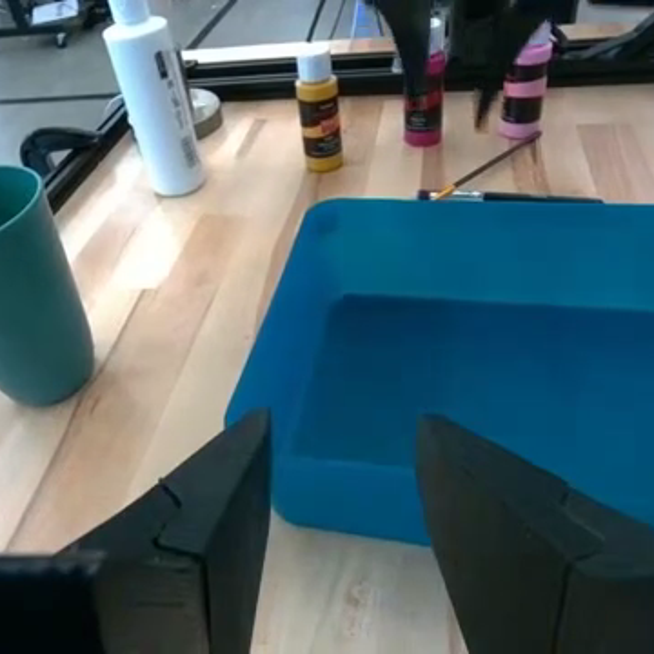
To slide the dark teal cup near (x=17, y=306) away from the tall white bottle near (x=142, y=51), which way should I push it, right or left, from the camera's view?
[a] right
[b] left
[b] left
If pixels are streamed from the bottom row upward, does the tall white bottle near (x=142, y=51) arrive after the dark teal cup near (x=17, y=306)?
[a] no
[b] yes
[b] yes
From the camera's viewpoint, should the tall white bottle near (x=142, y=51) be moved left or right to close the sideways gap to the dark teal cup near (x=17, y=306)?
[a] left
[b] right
[a] left
